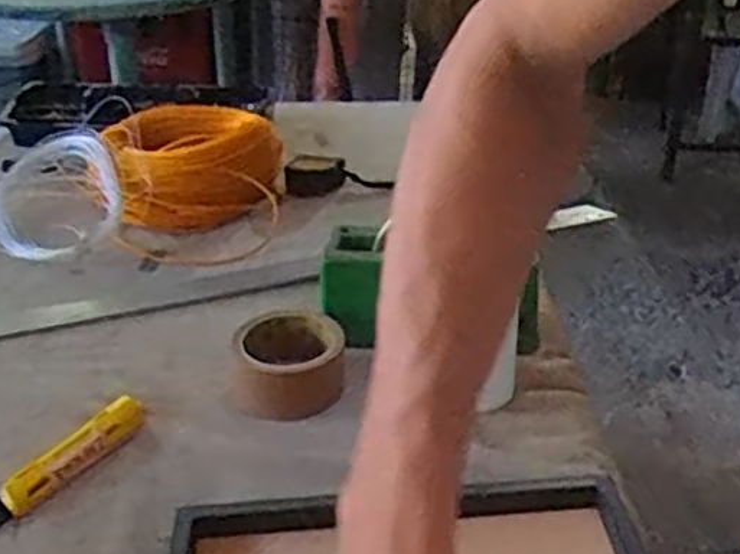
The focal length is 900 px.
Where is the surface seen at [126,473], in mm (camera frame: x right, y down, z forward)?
(-185, 149, 717)

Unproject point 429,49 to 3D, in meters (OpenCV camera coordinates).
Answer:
(0.191, -0.727, 2.807)

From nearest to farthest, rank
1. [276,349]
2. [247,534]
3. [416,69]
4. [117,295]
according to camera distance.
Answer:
[247,534]
[276,349]
[117,295]
[416,69]

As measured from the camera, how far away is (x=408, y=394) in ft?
1.193

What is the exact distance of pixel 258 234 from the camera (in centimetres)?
106.7

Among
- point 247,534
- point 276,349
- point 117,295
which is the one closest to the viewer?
point 247,534

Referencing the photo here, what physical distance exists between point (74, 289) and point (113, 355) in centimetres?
14.2

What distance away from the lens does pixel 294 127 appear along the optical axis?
1.401 m

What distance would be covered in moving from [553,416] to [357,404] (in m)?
0.167

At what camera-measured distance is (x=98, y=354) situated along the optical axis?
862 mm

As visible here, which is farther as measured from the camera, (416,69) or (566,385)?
(416,69)

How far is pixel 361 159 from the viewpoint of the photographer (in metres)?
1.305

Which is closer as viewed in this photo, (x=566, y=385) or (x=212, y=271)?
(x=566, y=385)

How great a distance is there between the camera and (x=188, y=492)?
0.699 m

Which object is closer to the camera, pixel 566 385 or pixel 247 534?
pixel 247 534

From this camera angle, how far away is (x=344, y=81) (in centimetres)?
267.2

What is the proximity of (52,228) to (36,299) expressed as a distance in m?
0.118

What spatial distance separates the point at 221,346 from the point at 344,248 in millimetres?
149

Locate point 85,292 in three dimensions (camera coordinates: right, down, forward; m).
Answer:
(-0.291, 0.013, 0.959)

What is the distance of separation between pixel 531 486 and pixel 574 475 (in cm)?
5.4

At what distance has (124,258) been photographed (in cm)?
101.5

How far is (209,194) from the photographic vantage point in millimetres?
1086

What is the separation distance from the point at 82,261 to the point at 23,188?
183mm
